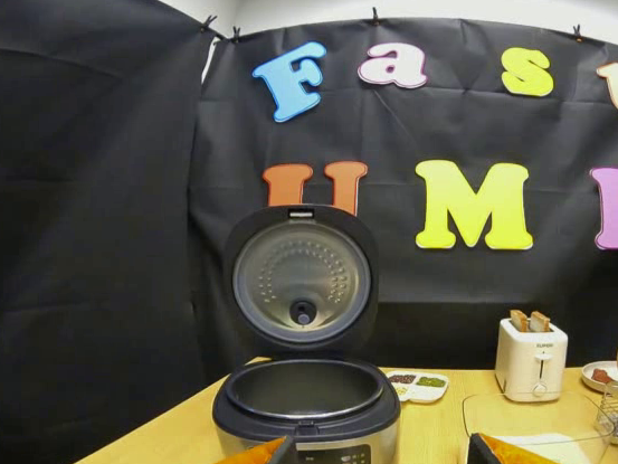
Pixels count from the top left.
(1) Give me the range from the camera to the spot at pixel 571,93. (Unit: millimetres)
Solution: 837 mm.
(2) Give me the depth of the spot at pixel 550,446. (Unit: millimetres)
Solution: 315 mm.
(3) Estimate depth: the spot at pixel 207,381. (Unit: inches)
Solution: 41.4 in.
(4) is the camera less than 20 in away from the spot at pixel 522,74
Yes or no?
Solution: No.
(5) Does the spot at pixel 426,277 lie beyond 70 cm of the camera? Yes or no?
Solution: Yes.
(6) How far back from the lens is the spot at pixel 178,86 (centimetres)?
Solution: 104.8 cm.
